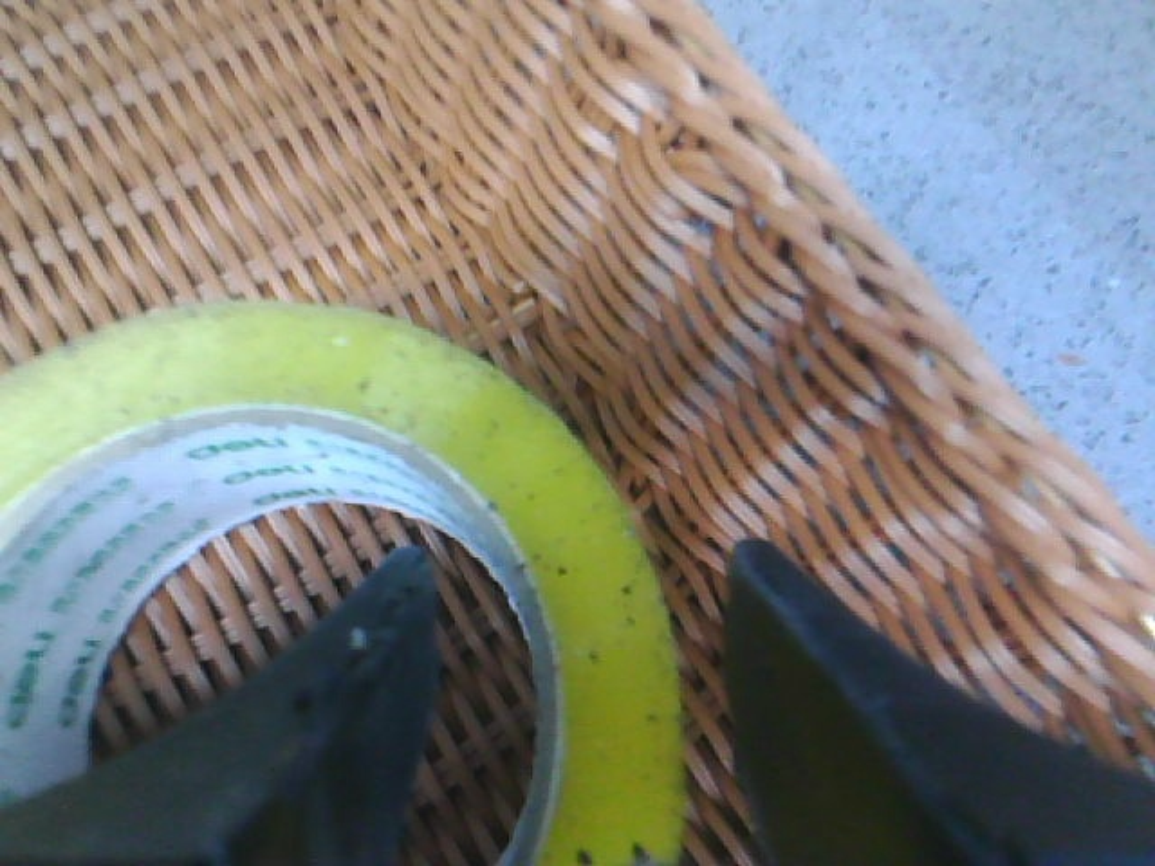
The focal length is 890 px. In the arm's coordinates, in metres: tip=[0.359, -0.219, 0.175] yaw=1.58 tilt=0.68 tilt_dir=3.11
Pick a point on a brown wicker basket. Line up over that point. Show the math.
Brown wicker basket: at (563, 184)
Where the gripper would land: (575, 649)
Error right in the picture ≈ -0.003 m
Error up in the picture ≈ 0.082 m
Picture right, in the arm's axes = (cos(yaw), sin(yaw)) = (cos(1.58), sin(1.58)) = (-0.009, 1.000)
Picture up, in the arm's axes = (-sin(yaw), cos(yaw)) = (-1.000, -0.009)
Move = error right · picture right + error up · picture up = -0.003 · (-0.009, 1.000) + 0.082 · (-1.000, -0.009) = (-0.082, -0.004) m
Goal = tip + move = (0.359, -0.219) + (-0.082, -0.004) = (0.277, -0.223) m
Distance to move = √((-0.082)² + (-0.004)²) = 0.082 m
Lined up to begin with (within 0.02 m)? 0.082 ≥ 0.02, so no
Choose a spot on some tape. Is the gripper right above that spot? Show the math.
Tape: at (186, 423)
Where the gripper would land: (575, 649)
Error right in the picture ≈ -0.054 m
Error up in the picture ≈ 0.027 m
Picture right, in the arm's axes = (cos(yaw), sin(yaw)) = (cos(1.58), sin(1.58)) = (-0.009, 1.000)
Picture up, in the arm's axes = (-sin(yaw), cos(yaw)) = (-1.000, -0.009)
Move = error right · picture right + error up · picture up = -0.054 · (-0.009, 1.000) + 0.027 · (-1.000, -0.009) = (-0.027, -0.054) m
Goal = tip + move = (0.359, -0.219) + (-0.027, -0.054) = (0.332, -0.273) m
Distance to move = √((-0.027)² + (-0.054)²) = 0.060 m
Lined up (within 0.02 m)? 0.060 ≥ 0.02, so no
